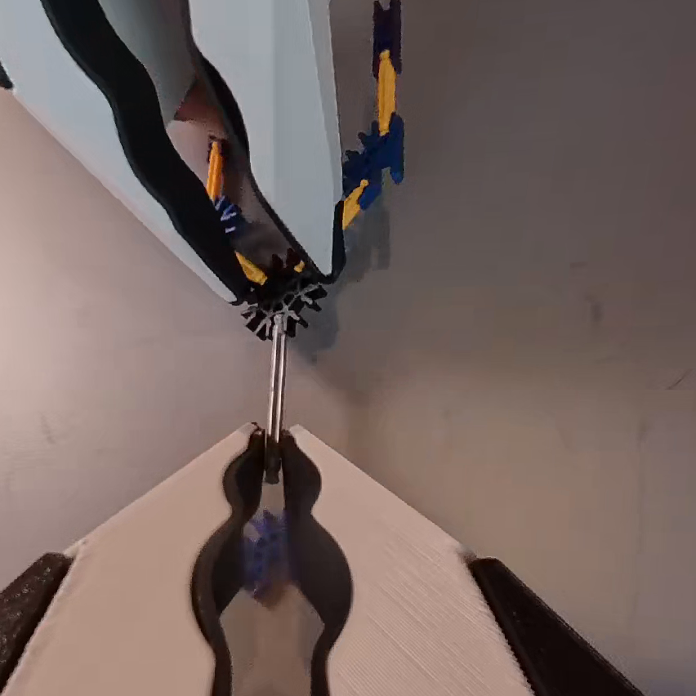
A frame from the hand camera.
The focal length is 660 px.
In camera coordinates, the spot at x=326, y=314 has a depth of 0.18 m.
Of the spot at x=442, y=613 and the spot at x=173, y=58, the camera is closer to the spot at x=442, y=613.
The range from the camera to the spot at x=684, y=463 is 0.15 m.
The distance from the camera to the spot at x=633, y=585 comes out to 0.14 m.
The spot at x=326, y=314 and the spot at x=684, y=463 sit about 0.09 m from each other.
